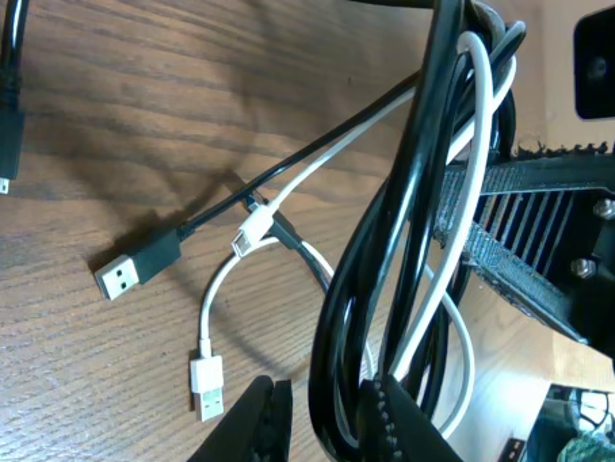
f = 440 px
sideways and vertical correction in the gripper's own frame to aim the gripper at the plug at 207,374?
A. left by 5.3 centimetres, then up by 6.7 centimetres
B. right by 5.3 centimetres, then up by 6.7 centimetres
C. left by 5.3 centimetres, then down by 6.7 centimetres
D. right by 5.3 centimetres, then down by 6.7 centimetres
C. left by 5.3 centimetres, then down by 6.7 centimetres
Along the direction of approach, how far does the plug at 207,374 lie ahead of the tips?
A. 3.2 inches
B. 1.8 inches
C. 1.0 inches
A. 3.2 inches
